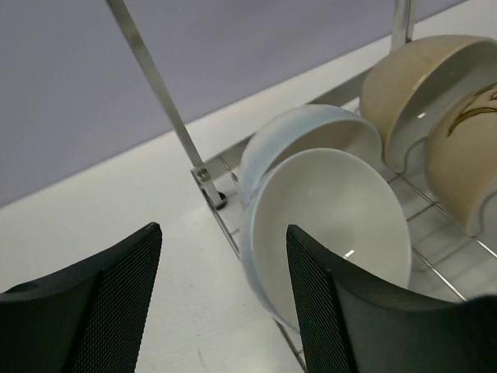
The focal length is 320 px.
- How far should you strafe to line up with the plain white round ceramic bowl near x=308, y=127? Use centimeters. Reply in plain English.
- Something like 5.3 cm right.
- How far is the plain white round ceramic bowl near x=308, y=127 beyond where the jaws currently end, along the gripper axis? Use centimeters. Reply in plain English.
- The plain white round ceramic bowl near x=308, y=127: 8.5 cm.
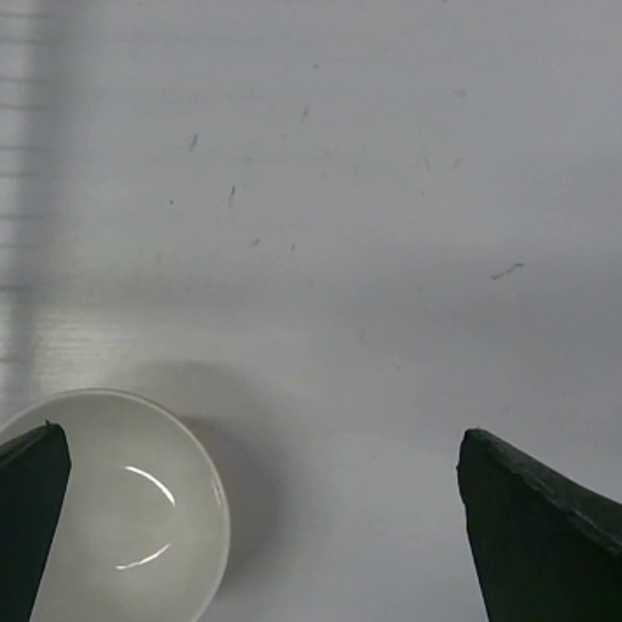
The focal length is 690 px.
- How far should you strafe to line up with the plain white round ceramic bowl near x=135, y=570? Use centimeters. Reply in plain English.
- Something like 6.7 cm left.
- How far is the plain white round ceramic bowl beyond where the jaws currently end, along the gripper axis? Use centimeters. Reply in plain English.
- The plain white round ceramic bowl: 5.3 cm.
